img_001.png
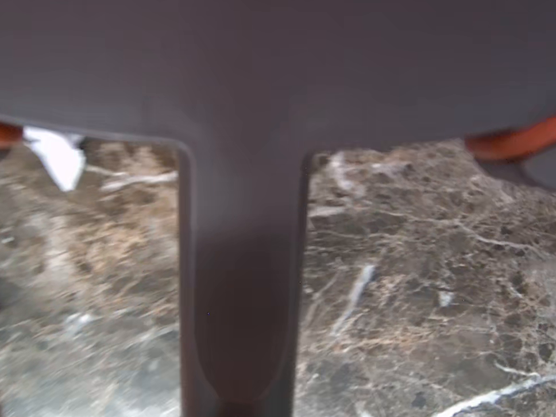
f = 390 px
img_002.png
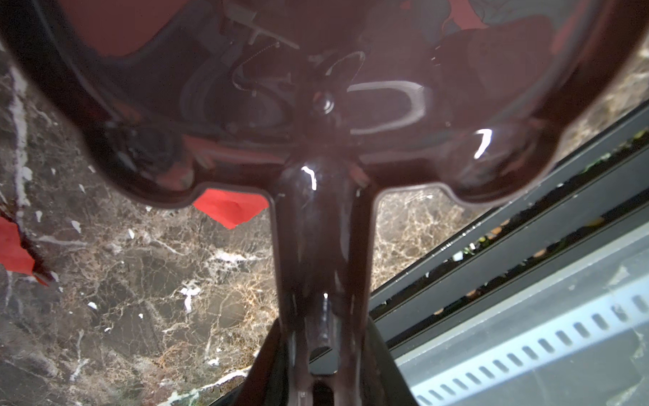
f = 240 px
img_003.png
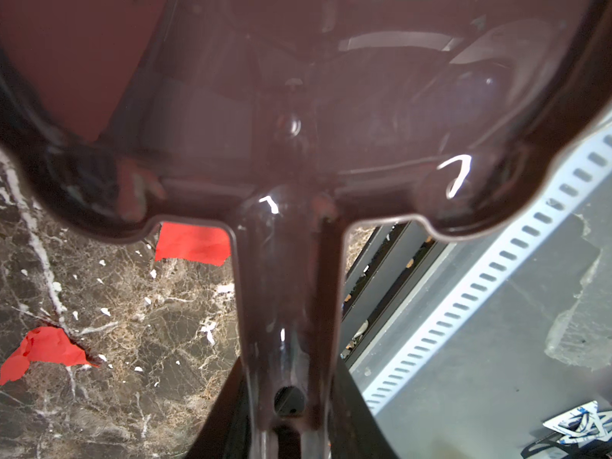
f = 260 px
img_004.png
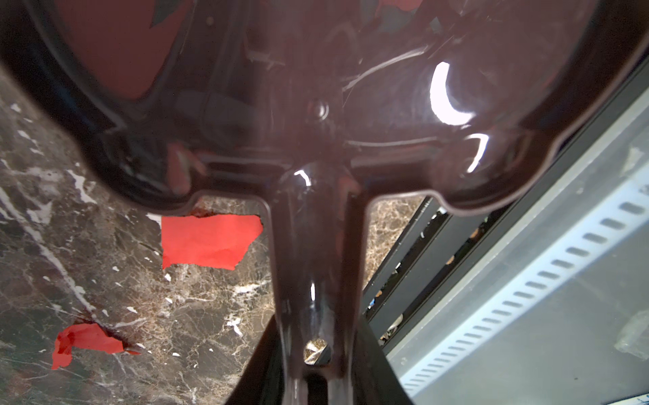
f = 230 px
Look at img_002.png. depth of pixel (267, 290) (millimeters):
167
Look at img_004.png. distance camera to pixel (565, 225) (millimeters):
133
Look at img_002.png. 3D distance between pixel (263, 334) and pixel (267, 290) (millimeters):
44
